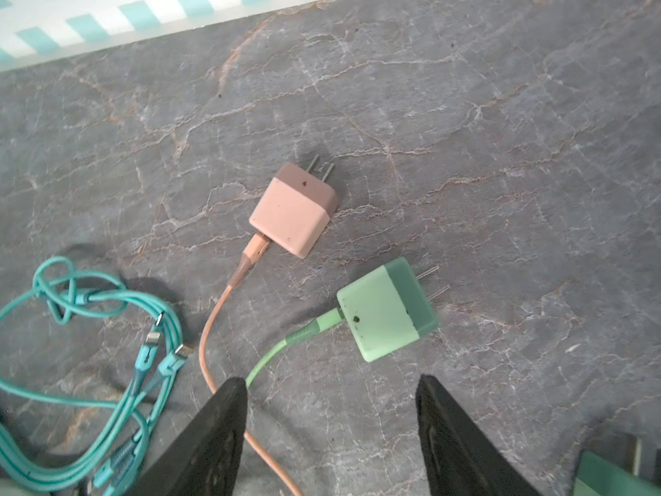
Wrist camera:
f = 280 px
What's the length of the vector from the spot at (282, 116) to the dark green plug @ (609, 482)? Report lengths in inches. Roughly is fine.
11 in
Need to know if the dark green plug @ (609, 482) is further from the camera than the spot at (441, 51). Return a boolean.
false
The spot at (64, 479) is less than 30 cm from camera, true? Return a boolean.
true
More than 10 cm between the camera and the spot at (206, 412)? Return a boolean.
false
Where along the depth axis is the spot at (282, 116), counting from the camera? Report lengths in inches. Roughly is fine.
9 in
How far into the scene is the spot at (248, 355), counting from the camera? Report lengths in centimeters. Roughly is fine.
19 cm
